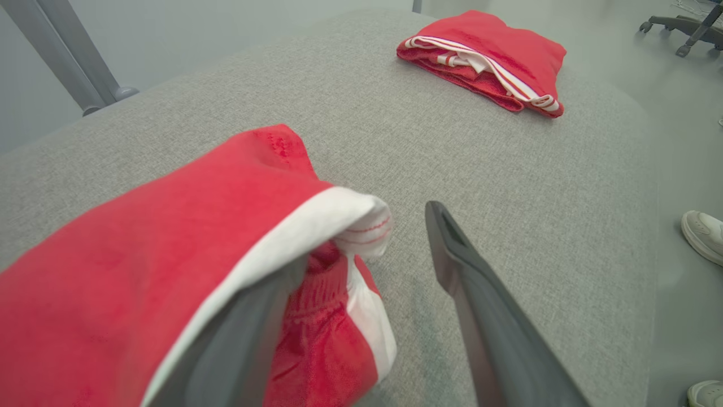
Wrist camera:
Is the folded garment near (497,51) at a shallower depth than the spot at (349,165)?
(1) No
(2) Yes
1
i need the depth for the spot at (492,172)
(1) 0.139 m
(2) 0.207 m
2
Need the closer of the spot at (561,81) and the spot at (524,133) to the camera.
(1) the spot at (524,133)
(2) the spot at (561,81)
1
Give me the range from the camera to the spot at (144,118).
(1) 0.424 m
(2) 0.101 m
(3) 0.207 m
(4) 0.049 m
3
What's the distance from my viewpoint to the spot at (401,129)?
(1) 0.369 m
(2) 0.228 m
2
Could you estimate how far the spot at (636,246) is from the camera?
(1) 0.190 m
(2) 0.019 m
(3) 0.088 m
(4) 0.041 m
1
